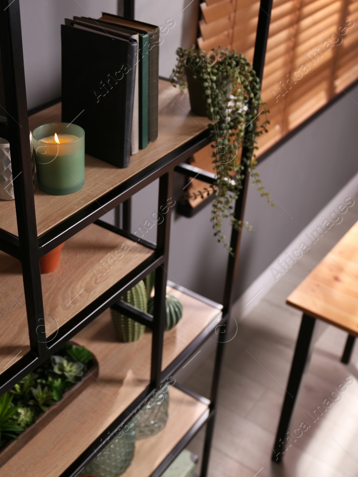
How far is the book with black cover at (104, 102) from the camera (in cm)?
104.2
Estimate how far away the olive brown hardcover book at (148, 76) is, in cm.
109.9
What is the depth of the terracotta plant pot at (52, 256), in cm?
118.6
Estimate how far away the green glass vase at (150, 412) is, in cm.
169.5
